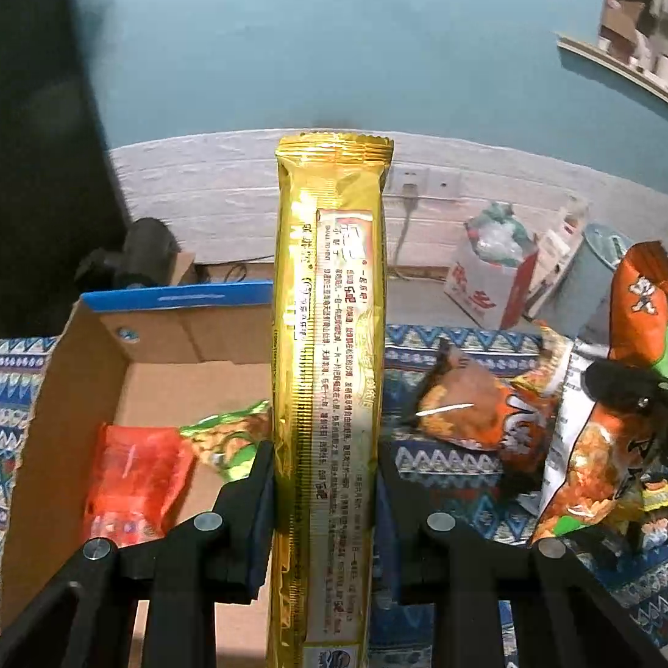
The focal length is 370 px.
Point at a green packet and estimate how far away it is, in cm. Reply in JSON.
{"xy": [232, 437], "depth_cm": 27.6}
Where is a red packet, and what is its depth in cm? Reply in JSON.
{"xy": [135, 480], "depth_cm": 27.9}
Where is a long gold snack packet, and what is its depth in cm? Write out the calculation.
Pixel: (330, 309)
Opposite edges: (273, 410), (379, 415)
Size in pixels = √((379 − 273)² + (415 − 410)²) = 106 px
Physical size ≈ 3.0 cm
Distance from the camera = focal length × physical size ÷ size in pixels = 370 × 3.0 ÷ 106 = 10.5 cm
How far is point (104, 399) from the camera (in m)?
0.327
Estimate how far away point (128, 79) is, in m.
0.563
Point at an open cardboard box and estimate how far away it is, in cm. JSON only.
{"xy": [80, 382], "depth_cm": 28.9}
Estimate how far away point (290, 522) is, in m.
0.098
